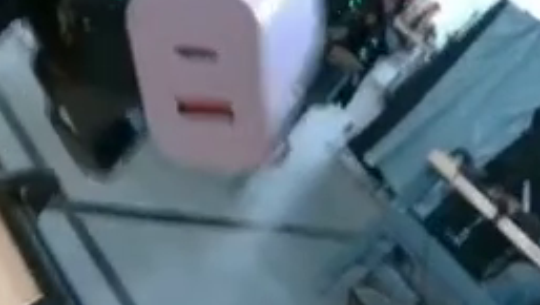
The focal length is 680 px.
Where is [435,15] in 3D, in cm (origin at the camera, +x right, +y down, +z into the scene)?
(92.4, -77.5, 421.2)

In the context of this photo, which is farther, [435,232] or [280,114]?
[435,232]

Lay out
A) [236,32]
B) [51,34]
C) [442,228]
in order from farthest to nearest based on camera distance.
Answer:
[442,228] → [51,34] → [236,32]

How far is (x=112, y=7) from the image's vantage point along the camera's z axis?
21.5cm

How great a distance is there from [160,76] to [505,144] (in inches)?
155.01

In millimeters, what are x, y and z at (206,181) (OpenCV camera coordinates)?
(-324, 147, 3414)

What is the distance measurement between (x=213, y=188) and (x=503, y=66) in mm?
1766

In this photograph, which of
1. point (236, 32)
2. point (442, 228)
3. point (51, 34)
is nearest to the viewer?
point (236, 32)

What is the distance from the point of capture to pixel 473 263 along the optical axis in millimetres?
3161

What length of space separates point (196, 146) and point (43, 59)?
0.097 metres

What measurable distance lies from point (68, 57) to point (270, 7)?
0.100 metres

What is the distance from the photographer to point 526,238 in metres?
2.949

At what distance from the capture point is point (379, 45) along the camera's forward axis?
424.3 centimetres

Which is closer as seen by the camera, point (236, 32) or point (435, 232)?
point (236, 32)

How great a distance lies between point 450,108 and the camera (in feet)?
13.422

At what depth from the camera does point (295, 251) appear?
348.4 centimetres

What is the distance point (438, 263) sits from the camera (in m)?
3.129

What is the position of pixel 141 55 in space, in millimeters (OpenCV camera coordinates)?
(-26, -20, 139)

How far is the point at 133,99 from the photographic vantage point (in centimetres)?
19.6

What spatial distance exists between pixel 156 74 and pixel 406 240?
317.6 centimetres

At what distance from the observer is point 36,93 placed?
2920mm

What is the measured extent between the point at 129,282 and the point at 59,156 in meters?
0.665
